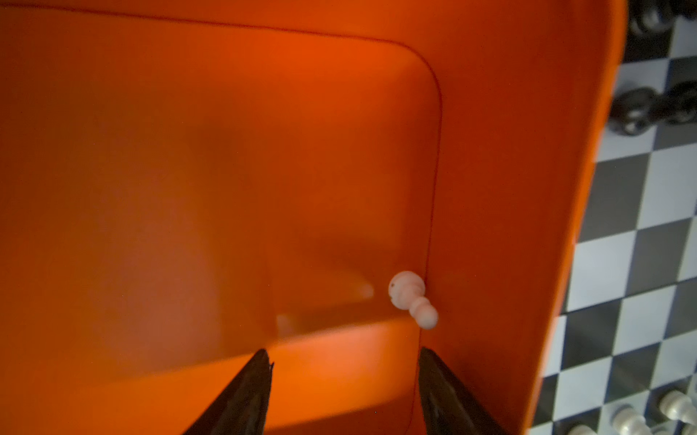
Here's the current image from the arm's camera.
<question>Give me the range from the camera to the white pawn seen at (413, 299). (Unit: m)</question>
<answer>The white pawn seen at (413, 299) sits about 0.095 m away.</answer>
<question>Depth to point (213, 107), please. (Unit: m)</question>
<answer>Somewhere near 0.079 m.</answer>
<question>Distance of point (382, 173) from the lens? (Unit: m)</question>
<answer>About 0.092 m.</answer>
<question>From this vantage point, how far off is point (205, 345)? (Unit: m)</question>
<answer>That's 0.097 m.</answer>
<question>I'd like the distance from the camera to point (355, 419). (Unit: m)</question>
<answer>Depth: 0.117 m.</answer>
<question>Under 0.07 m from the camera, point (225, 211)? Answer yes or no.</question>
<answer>No.</answer>
